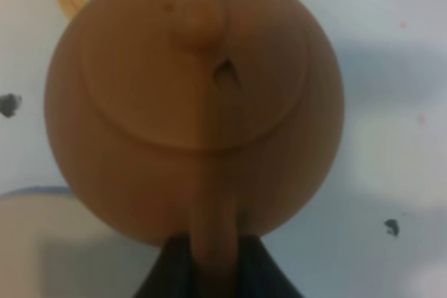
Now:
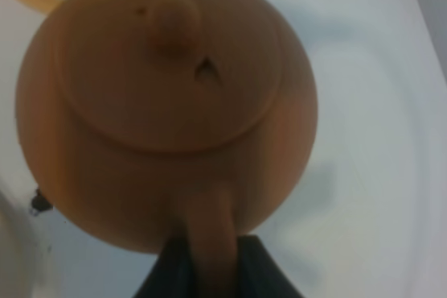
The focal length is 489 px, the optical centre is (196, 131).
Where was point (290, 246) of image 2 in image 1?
[440, 213]
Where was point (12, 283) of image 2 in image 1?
hidden
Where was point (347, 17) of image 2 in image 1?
out of view
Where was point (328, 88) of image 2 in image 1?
[435, 40]
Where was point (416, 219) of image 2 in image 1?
out of view
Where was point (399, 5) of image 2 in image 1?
out of view
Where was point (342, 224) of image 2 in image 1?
out of view
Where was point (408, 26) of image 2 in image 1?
out of view
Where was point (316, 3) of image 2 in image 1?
out of view
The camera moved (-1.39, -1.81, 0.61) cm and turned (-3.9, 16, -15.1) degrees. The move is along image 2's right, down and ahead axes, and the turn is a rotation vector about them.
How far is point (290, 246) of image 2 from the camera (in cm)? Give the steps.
Match in image 1: (440, 213)
Lens distortion: small
Without the rotation = (440, 213) rotated by (3.9, -16, 15.1) degrees = (264, 212)
Shift in y = 212 - 246 = -34 px
Pixels from centre = 212 - 131 = 81 px
Depth = (focal length * move down - pixels from centre * move ahead) / shift = (489 * (-1.81) - 81 * 0.61) / (-34) = (-885.09 - 49.41) / (-34) = -934.5 / (-34) = 27.5 cm
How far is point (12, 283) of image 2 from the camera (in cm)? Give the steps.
Match in image 1: hidden, so can't triangulate
Depth ≈ 18.9 cm
